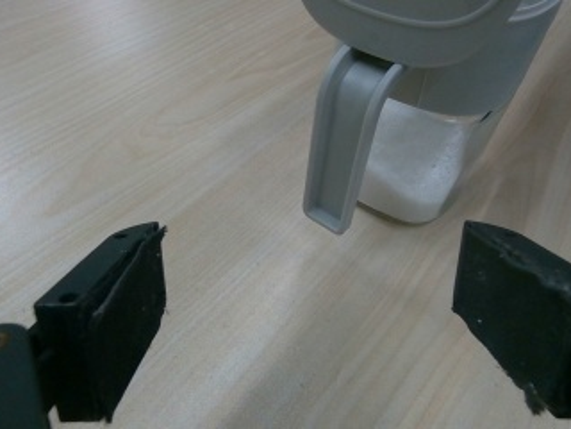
Q: distance camera the spot at pixel <530, 390>
In m, please.
A: I'd say 0.072 m.
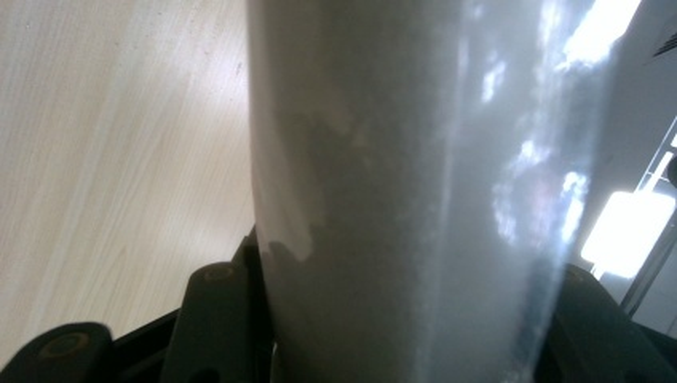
Q: distance camera the spot at pixel <657, 63>
In m, please.
A: I'd say 2.354 m.
